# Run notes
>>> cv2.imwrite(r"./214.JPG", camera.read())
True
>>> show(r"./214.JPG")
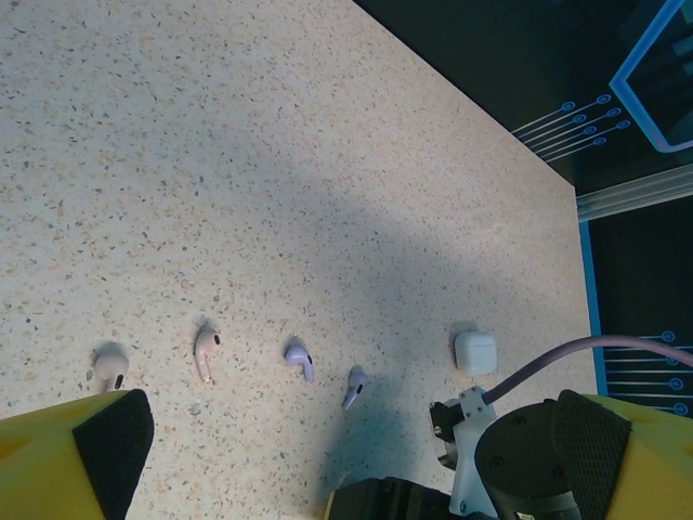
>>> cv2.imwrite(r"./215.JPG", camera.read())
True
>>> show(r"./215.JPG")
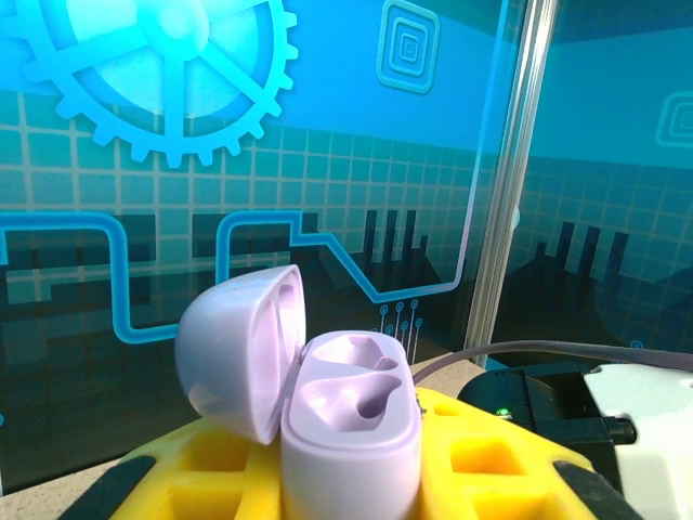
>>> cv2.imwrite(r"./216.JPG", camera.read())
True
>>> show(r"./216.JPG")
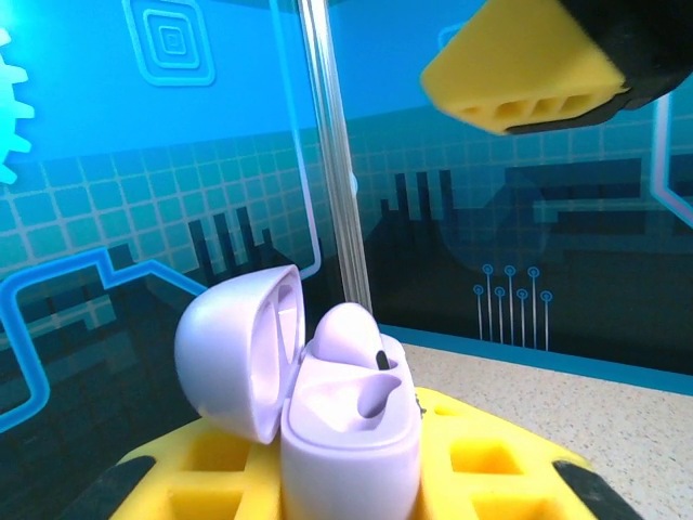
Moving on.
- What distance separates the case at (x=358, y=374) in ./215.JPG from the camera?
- 70 mm.
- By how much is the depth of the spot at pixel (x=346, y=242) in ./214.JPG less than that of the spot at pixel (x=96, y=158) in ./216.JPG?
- 118 mm.
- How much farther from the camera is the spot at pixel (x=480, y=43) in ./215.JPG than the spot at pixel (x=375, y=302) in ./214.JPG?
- 314 mm.
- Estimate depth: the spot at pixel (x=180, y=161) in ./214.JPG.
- 287 mm.
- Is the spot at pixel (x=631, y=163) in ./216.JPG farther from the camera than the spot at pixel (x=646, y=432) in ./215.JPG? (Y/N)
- Y.
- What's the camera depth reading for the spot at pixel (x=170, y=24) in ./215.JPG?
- 426 mm.
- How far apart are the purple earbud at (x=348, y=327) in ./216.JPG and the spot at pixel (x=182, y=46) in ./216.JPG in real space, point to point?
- 615 mm.
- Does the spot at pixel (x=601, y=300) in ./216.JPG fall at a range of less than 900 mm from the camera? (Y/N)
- Y.
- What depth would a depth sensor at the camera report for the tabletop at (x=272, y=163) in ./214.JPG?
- 338 mm.
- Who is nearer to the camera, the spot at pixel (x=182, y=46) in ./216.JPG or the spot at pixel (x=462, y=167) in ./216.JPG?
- The spot at pixel (x=182, y=46) in ./216.JPG.
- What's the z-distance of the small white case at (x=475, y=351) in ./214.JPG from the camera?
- 432 mm.
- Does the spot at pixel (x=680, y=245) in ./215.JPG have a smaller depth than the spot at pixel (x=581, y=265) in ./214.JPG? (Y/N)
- Y.
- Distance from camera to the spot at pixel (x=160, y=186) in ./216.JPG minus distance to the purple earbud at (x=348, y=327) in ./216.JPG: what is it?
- 473 mm.
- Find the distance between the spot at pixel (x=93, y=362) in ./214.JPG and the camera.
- 230 mm.
